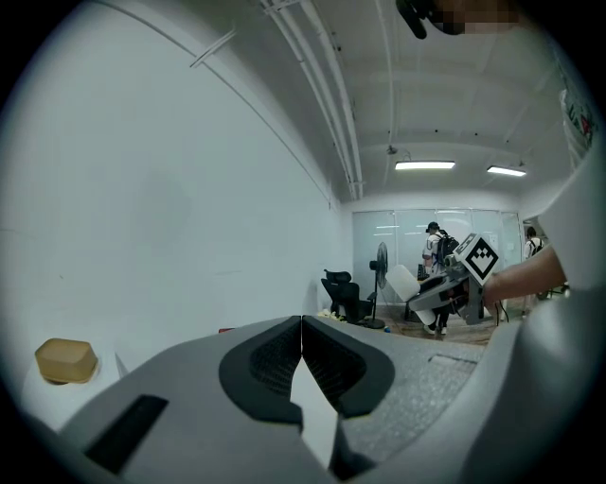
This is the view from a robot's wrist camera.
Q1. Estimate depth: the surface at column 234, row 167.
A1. 70.8 centimeters.

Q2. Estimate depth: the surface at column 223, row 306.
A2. 64.0 centimeters.

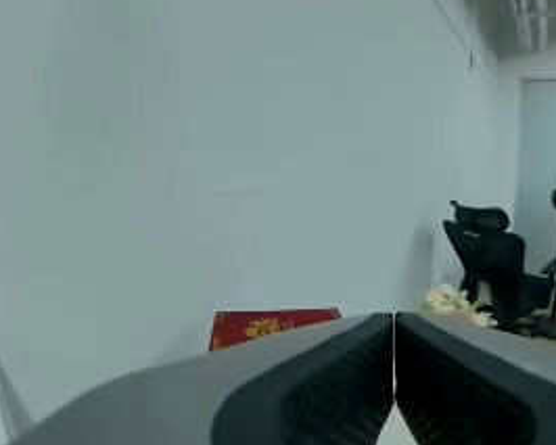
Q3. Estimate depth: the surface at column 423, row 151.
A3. 150.7 centimeters.

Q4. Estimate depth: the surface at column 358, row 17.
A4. 97.0 centimeters.

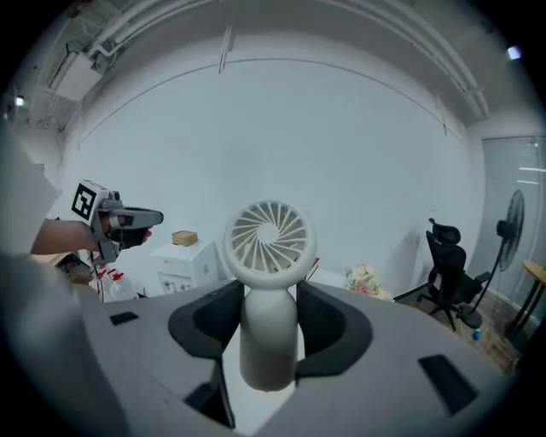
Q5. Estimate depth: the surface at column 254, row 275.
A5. 7.5 centimeters.

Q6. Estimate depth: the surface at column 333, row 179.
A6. 79.3 centimeters.

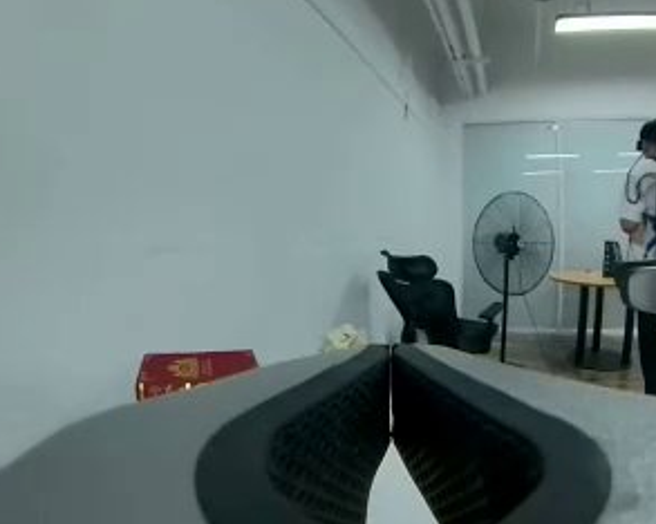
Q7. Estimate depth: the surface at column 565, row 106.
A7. 291.9 centimeters.

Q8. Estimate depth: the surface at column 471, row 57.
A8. 257.2 centimeters.

